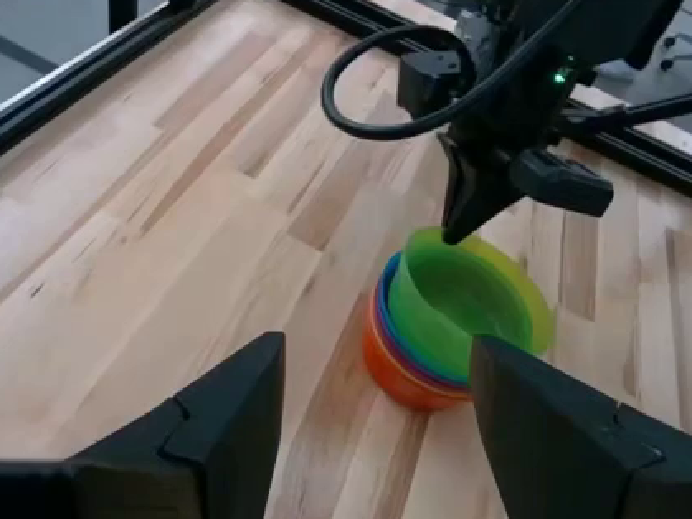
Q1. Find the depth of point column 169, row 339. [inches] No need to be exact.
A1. 15in

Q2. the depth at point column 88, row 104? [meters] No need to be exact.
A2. 0.50m

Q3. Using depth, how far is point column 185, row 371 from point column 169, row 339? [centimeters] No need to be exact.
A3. 3cm

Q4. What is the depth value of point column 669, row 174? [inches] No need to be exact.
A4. 28in

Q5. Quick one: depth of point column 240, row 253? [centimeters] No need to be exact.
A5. 45cm

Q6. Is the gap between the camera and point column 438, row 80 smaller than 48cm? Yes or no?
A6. yes

